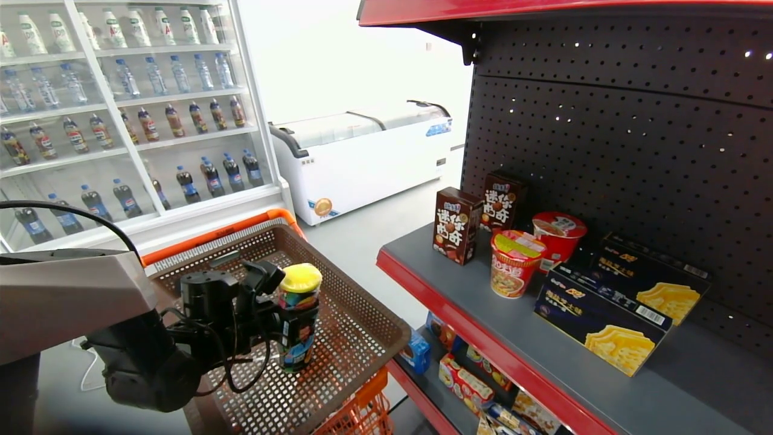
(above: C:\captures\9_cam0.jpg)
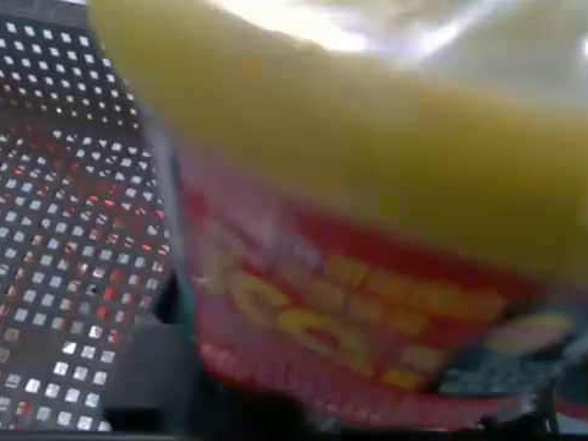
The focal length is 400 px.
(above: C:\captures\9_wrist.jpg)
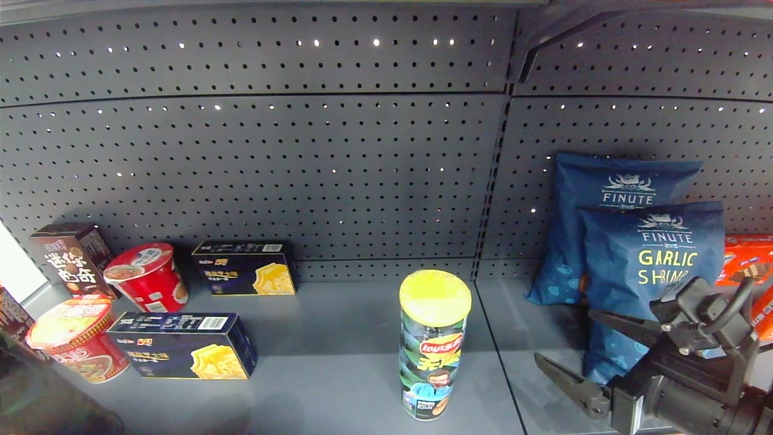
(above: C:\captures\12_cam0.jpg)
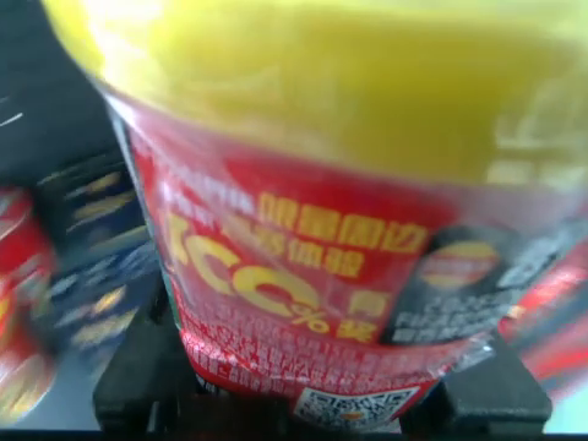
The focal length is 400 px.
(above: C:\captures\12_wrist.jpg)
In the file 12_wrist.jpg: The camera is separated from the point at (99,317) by 310 millimetres.
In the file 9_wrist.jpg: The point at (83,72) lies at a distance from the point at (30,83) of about 43 millimetres.
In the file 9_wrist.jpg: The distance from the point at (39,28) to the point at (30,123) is 70 millimetres.
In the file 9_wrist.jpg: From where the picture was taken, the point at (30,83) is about 255 millimetres away.
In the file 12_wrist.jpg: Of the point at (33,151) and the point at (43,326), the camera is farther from the point at (33,151).
